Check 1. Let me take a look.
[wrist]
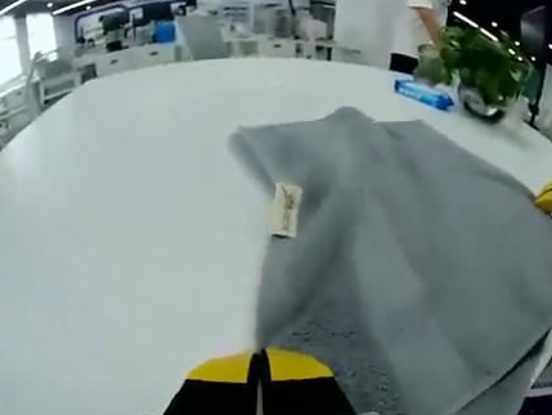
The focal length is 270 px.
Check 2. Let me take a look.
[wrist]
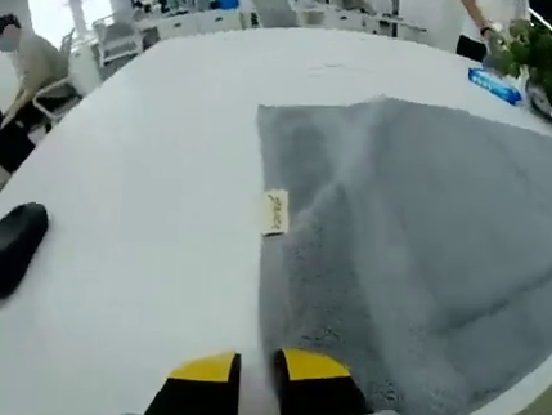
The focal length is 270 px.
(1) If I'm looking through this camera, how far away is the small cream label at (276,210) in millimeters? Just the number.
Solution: 188
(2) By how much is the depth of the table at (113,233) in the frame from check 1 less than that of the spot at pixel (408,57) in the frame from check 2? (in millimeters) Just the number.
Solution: 445
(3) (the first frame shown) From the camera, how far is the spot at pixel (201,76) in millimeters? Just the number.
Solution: 613
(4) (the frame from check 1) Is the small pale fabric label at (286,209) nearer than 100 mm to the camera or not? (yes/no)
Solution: No.
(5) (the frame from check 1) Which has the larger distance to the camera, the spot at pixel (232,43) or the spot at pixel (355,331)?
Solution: spot at pixel (232,43)
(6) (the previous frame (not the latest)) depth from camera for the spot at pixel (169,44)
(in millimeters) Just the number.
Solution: 2108
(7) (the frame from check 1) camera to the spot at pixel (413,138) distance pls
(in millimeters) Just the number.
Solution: 344
